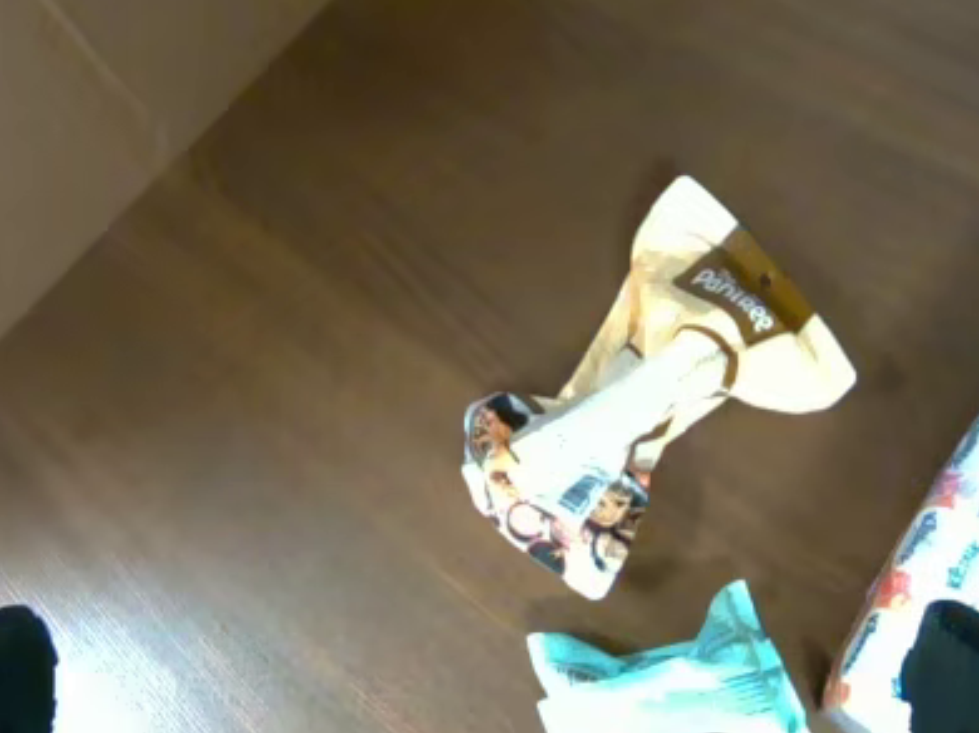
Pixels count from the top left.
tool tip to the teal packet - 0.304 metres.
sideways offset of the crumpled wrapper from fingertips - Right: 0.073 metres.
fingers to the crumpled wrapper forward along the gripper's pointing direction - 0.307 metres.
